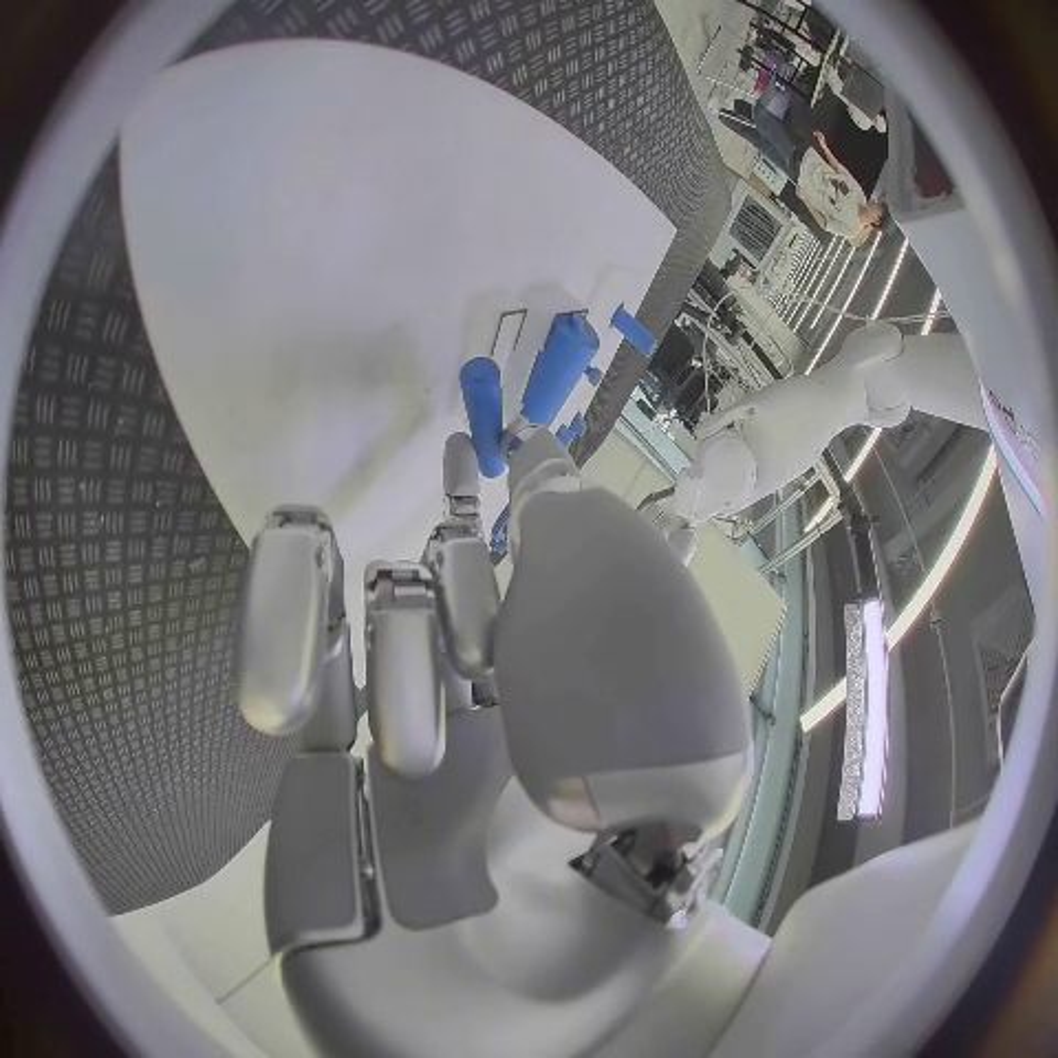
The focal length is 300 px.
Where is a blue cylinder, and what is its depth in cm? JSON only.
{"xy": [571, 342], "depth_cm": 13.8}
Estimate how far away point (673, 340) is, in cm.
142.2
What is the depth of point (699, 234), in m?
0.30
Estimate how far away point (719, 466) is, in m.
0.34
